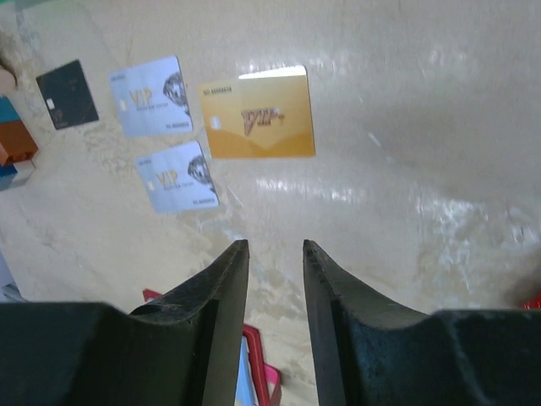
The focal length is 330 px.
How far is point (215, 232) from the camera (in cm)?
27.9
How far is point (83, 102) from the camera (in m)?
0.31
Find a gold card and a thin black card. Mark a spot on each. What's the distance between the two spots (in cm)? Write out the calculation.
Gold card: pixel (256, 113), depth ≈ 21.6 cm
Thin black card: pixel (66, 95), depth ≈ 31.6 cm
Difference across the image ≈ 19.5 cm
Depth difference = 31.6 - 21.6 = 10.0 cm
Distance = sqrt(difference across the image^2 + depth difference^2) = sqrt(19.5^2 + 10.0^2) = 21.9 cm
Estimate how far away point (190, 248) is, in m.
0.30
